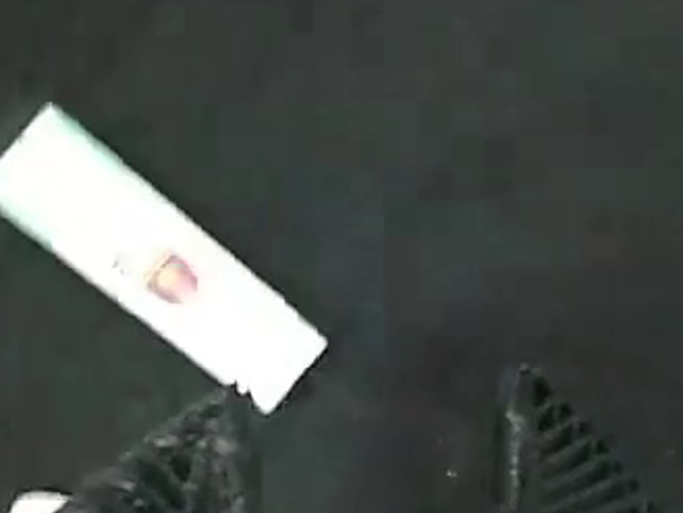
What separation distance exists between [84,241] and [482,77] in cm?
8.2

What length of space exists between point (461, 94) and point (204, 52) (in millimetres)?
50

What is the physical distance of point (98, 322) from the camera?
17.6 cm

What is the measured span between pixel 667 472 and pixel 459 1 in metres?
0.108

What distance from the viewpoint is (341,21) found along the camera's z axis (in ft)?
0.585

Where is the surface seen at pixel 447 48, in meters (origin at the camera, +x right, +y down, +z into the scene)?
(0.020, -0.040, 0.182)

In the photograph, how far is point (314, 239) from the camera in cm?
18.1

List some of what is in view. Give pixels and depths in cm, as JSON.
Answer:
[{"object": "eraser", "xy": [148, 277], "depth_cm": 17.2}]

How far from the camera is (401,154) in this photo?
0.182 meters

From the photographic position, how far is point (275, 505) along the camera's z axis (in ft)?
0.608

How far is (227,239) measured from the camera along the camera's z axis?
0.584ft

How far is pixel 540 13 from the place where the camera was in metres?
0.185

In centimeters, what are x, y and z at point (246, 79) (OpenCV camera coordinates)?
(-1.8, -3.3, 17.6)

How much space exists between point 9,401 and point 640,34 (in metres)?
0.141

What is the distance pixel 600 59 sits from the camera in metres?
0.188
